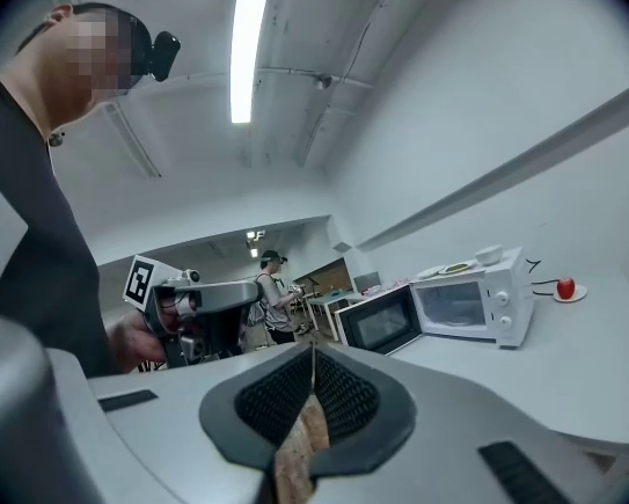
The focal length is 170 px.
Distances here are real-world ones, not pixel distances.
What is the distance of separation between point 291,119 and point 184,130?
146.2 cm

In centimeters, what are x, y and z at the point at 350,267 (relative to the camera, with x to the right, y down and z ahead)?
(65.0, 27.1, 312.3)

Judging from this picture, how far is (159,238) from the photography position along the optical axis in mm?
2119

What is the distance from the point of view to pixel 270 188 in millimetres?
2774

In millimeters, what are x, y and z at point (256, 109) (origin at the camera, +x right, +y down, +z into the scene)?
(-701, -1730, 1749)

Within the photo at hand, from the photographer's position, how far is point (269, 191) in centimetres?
275.9

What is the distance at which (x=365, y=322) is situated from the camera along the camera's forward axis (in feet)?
2.100

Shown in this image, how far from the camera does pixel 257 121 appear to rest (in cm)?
192.2

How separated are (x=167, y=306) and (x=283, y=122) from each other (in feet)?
8.990

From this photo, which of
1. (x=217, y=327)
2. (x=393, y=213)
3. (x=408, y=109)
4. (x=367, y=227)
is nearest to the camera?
(x=217, y=327)

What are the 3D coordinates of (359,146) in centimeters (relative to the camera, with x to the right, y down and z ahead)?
(60.4, -143.2, 214.5)

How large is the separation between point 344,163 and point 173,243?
2849 mm

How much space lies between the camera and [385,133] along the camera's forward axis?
67.24 inches

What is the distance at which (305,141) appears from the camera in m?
2.556

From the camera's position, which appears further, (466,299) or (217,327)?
(466,299)

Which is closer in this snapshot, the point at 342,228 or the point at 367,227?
the point at 367,227

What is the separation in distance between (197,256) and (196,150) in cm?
359.1

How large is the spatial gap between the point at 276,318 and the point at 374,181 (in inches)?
77.78

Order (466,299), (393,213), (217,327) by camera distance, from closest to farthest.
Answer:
(217,327)
(466,299)
(393,213)

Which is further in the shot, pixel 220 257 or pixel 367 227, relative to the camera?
pixel 220 257

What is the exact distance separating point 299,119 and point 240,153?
1115 millimetres

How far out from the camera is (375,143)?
1881mm

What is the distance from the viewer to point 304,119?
2.195 metres
